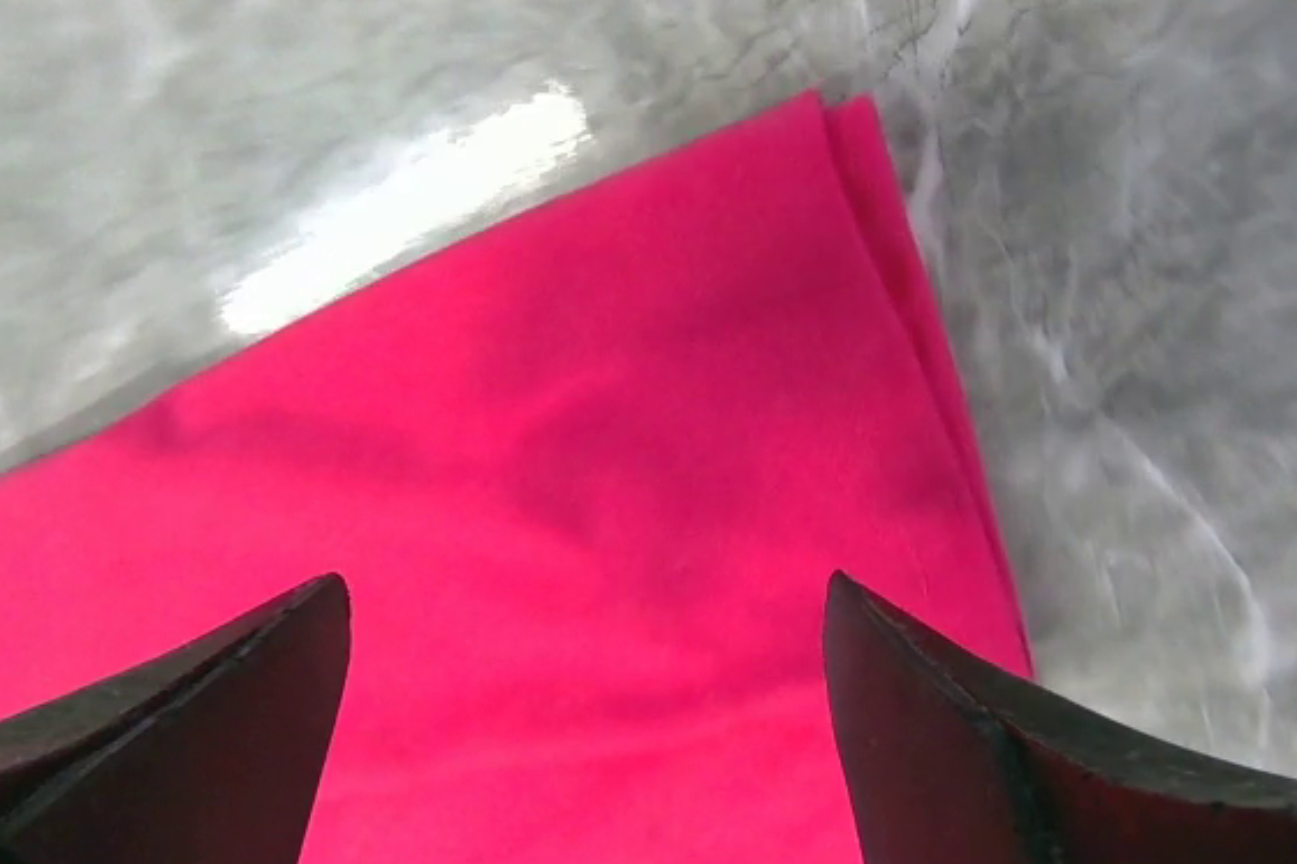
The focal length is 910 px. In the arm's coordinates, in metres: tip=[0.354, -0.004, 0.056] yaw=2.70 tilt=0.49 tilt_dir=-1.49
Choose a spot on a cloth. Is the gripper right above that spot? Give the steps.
Cloth: at (587, 455)
Spot straight below the gripper: (640, 493)
Gap right in the picture ≈ -0.010 m
Gap up in the picture ≈ 0.007 m
Picture right, in the arm's axes = (cos(yaw), sin(yaw)) = (cos(2.70), sin(2.70)) = (-0.904, 0.427)
Picture up, in the arm's axes = (-sin(yaw), cos(yaw)) = (-0.427, -0.904)
Move = gap right · picture right + gap up · picture up = -0.010 · (-0.904, 0.427) + 0.007 · (-0.427, -0.904) = (0.006, -0.011) m
Target = tip + move = (0.354, -0.004) + (0.006, -0.011) = (0.360, -0.015) m
Distance to move = √(0.006² + (-0.011)²) = 0.013 m
Lined up (within 0.02 m)? 0.013 < 0.02, so yes
